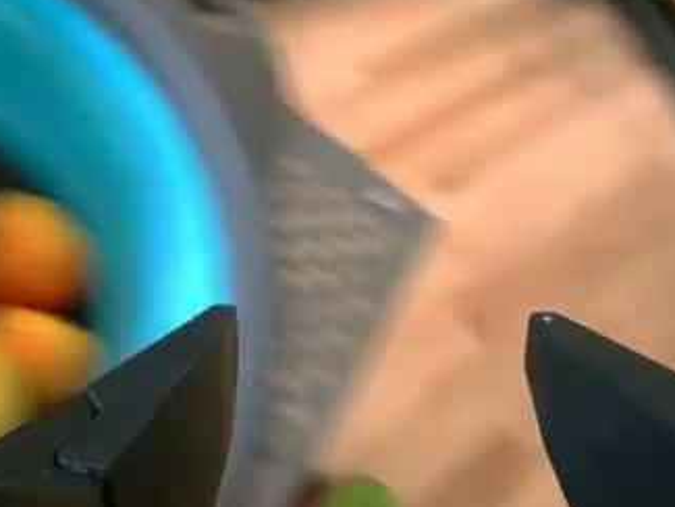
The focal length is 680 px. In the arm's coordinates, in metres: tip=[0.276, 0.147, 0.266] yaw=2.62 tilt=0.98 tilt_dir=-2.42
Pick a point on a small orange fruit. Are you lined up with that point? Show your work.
Small orange fruit: at (50, 345)
Spot straight below the gripper: (287, 419)
Gap right in the picture ~ -0.047 m
Gap up in the picture ~ 0.026 m
Picture right, in the arm's axes = (cos(yaw), sin(yaw)) = (cos(2.62), sin(2.62)) = (-0.867, 0.498)
Picture up, in the arm's axes = (-sin(yaw), cos(yaw)) = (-0.498, -0.867)
Move = gap right * picture right + gap up * picture up = -0.047 * (-0.867, 0.498) + 0.026 * (-0.498, -0.867) = (0.028, -0.046) m
Goal = tip + move = (0.276, 0.147) + (0.028, -0.046) = (0.304, 0.101) m
Length of the move = sqrt(0.028**2 + (-0.046)**2) = 0.054 m
Lined up (within 0.02 m)? 0.054 >= 0.02, so no
